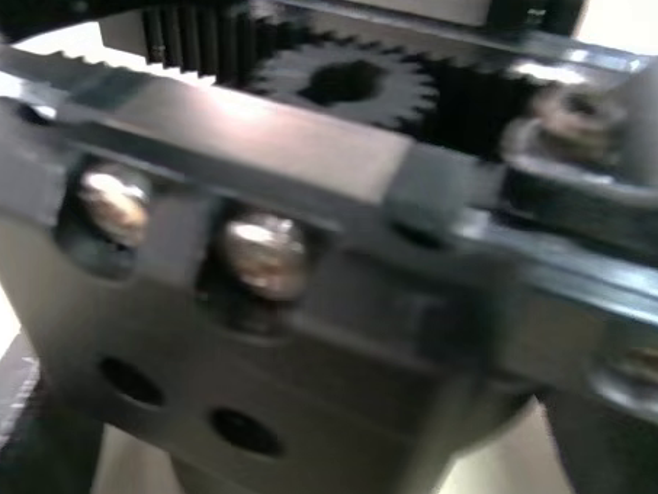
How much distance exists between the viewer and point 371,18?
0.06m

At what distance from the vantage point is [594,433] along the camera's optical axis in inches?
3.05

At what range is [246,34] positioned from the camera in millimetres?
65

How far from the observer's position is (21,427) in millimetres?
58

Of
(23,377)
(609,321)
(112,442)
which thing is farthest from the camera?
(112,442)

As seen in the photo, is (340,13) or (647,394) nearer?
(647,394)

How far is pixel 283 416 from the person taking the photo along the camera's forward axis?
4.4 cm

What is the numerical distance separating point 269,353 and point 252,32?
40 millimetres

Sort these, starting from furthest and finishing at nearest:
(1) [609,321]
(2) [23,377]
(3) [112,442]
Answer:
(3) [112,442]
(2) [23,377]
(1) [609,321]

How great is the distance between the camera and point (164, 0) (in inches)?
2.36

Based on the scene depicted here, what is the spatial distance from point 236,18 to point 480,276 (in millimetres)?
44

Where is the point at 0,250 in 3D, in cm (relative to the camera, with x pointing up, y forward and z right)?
(0.0, 4.4, -2.6)

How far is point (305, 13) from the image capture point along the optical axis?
6.4 centimetres

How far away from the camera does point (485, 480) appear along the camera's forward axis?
0.09m

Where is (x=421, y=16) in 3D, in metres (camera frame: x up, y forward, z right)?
(0.025, 0.063, 0.010)

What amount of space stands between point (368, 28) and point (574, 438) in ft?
0.20

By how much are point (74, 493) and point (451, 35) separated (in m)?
0.07

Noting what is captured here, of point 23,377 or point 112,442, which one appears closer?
point 23,377

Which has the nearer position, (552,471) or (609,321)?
(609,321)

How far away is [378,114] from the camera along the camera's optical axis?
52 mm

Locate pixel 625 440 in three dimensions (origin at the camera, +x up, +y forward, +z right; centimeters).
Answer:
(-2.4, 7.2, 3.6)
